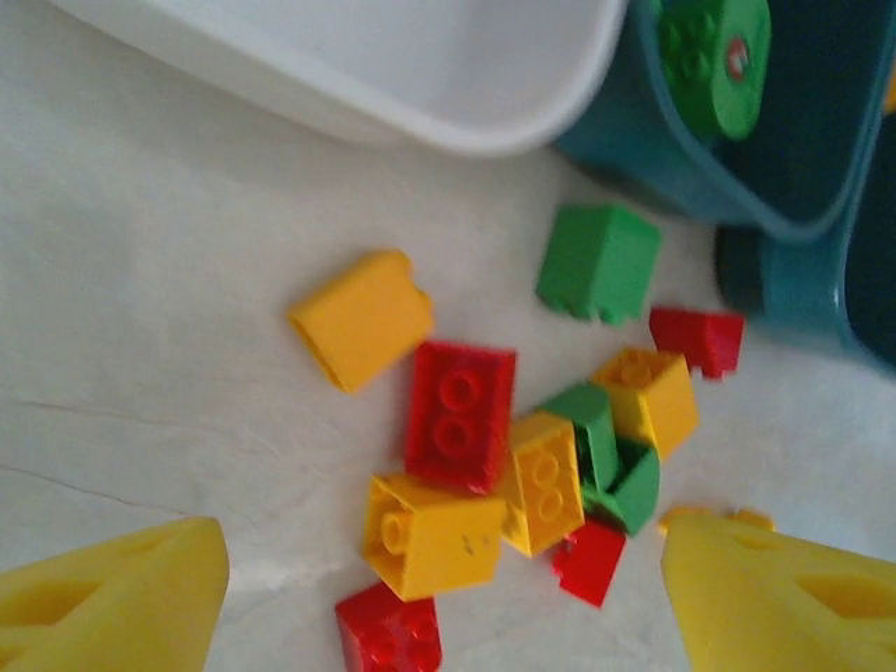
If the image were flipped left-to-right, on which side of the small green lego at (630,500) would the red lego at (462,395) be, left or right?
right
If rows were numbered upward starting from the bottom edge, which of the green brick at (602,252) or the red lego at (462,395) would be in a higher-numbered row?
the green brick
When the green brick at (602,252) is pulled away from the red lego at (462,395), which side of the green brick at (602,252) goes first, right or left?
right
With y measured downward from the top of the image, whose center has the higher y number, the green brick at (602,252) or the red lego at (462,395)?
the red lego
